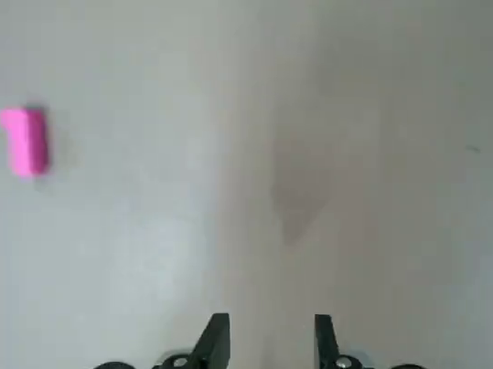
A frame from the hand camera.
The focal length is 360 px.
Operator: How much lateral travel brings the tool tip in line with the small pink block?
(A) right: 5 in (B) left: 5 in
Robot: (B)
